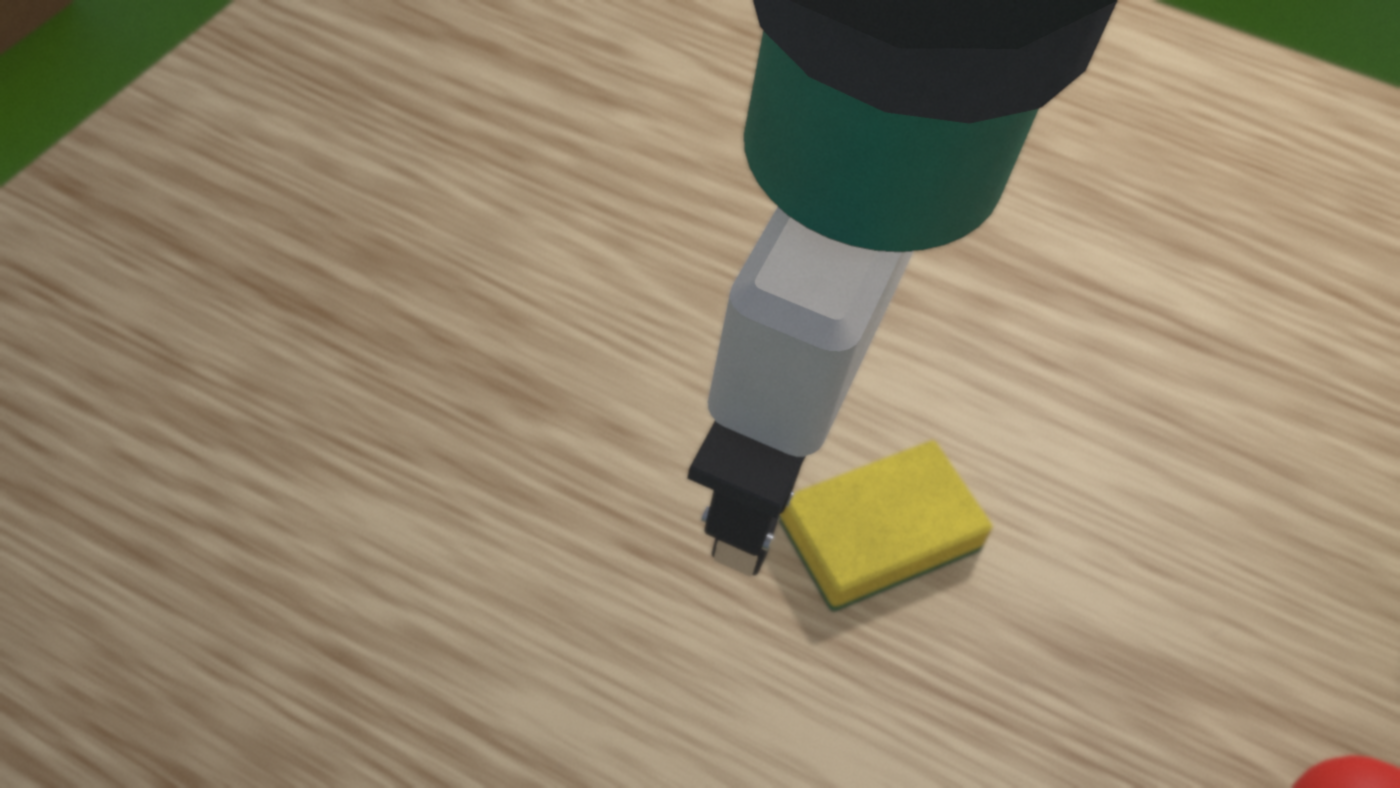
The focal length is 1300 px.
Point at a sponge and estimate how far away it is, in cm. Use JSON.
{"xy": [884, 525], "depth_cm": 65.4}
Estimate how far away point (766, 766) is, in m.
0.604
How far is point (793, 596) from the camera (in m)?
0.657
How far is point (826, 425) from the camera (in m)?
0.289
